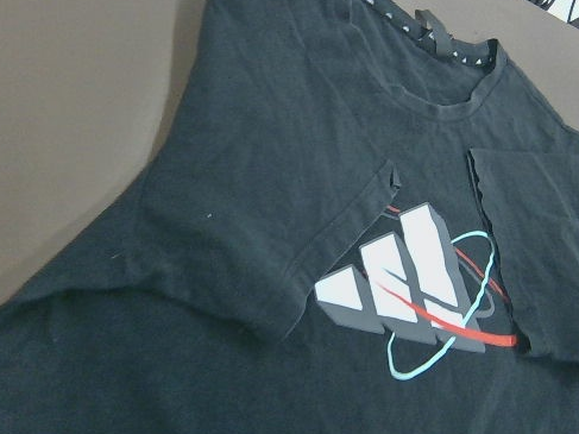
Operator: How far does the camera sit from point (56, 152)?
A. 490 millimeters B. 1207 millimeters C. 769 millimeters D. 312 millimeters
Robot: D
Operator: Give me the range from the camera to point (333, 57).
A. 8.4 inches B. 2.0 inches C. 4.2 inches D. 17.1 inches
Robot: D
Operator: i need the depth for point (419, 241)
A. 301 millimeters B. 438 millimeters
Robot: B
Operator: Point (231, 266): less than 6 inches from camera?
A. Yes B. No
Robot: B
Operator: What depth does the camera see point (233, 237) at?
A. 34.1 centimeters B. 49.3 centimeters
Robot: A
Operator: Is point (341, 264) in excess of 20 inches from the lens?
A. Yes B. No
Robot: B
